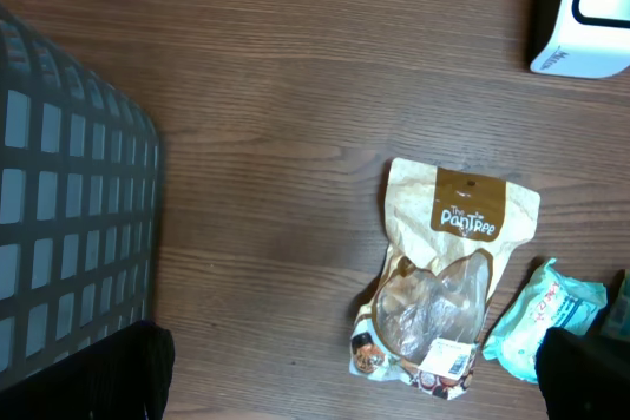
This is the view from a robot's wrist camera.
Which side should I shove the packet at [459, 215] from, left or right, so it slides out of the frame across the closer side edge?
Left.
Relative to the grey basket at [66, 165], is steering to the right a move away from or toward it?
Away from.
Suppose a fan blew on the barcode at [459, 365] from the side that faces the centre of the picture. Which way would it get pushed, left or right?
Right.
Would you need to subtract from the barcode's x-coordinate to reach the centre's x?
Yes.
